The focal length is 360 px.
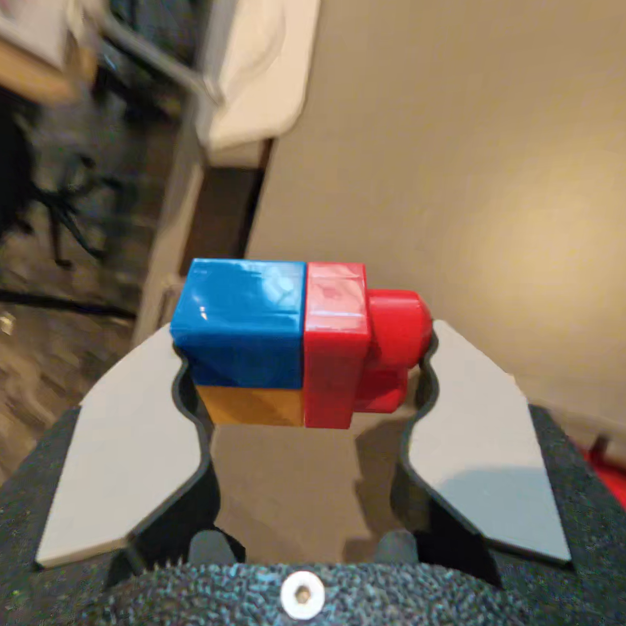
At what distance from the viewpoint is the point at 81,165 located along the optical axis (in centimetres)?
232.5

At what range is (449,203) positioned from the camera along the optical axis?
12.19 inches

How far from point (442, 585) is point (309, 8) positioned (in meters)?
0.51

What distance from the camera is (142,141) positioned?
1991mm

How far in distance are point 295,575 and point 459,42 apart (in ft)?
1.31

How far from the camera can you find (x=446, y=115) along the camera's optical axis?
1.061 ft

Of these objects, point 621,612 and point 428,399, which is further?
point 428,399

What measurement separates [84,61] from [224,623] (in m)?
0.46

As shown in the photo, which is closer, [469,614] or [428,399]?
[469,614]

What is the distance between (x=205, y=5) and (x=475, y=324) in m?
2.04

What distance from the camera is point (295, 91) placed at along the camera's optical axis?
41.2 cm

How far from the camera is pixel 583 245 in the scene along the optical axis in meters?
0.26

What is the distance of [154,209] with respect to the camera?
185.8 cm

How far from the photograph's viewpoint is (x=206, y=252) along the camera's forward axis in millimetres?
460

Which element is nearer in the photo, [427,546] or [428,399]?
[427,546]

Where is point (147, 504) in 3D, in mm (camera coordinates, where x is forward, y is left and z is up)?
(60, 30, -35)

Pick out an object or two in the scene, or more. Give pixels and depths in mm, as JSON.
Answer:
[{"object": "blue block", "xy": [240, 318], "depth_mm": 102}, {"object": "orange block", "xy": [254, 404], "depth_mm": 126}, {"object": "red block", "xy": [335, 341], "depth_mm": 100}, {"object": "beige table", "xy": [527, 157], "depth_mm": 285}]

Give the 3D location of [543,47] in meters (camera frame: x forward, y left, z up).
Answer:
(0.292, -0.169, 0.190)
